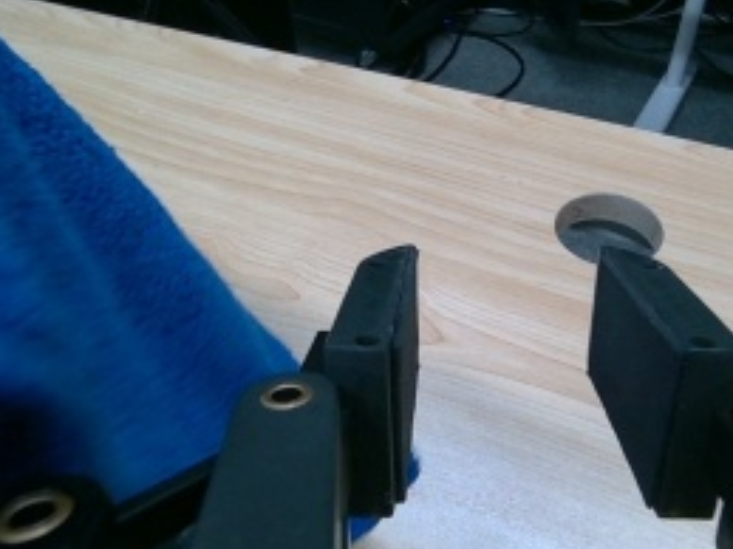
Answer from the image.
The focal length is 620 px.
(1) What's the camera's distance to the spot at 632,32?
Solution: That's 163.1 centimeters.
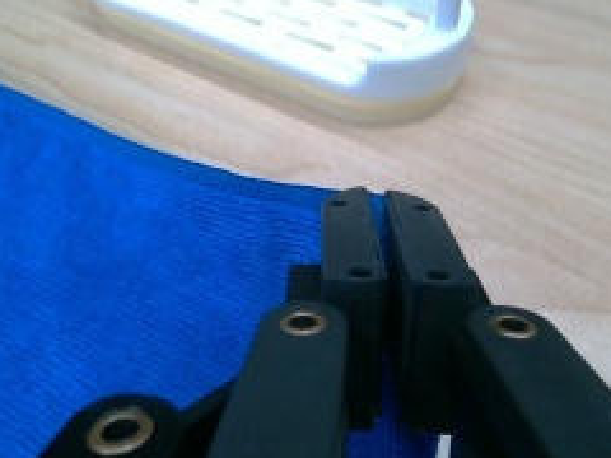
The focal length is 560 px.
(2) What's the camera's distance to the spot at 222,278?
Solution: That's 14.5 centimeters.
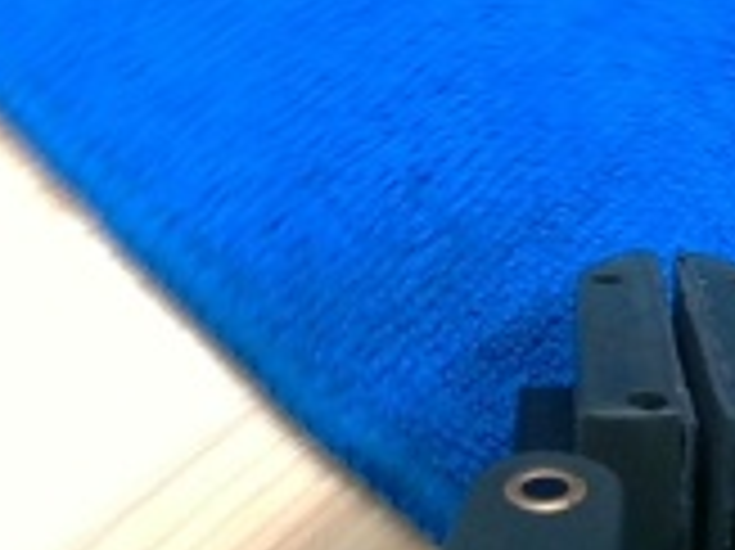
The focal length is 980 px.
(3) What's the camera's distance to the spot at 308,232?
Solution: That's 14.2 centimeters.
